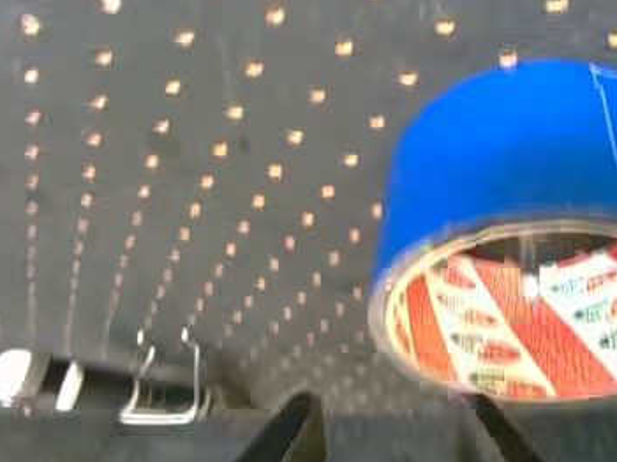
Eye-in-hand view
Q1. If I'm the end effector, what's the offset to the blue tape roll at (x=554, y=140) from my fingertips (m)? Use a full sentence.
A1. Your fingertips get to the blue tape roll at (x=554, y=140) if you move the hand 0.034 metres right, 0.032 metres up and 0.042 metres forward.

